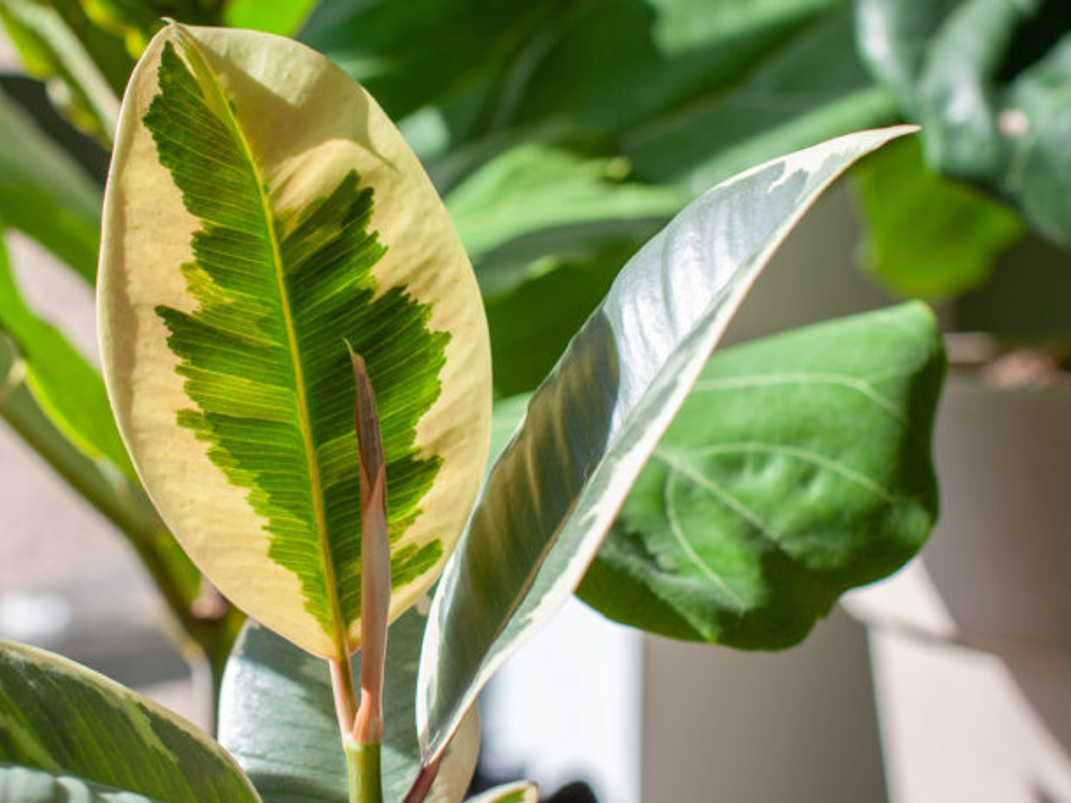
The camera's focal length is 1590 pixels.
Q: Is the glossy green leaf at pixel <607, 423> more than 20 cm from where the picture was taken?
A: yes
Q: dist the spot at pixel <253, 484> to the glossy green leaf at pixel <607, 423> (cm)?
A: 7.3 cm
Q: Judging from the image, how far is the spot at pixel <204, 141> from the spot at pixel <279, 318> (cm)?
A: 3.9 cm
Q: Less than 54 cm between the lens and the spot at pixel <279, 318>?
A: yes
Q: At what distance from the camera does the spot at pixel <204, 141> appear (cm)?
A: 30.0 cm
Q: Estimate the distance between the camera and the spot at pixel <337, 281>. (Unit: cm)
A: 31.6 cm
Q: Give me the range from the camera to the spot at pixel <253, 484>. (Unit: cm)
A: 32.8 cm
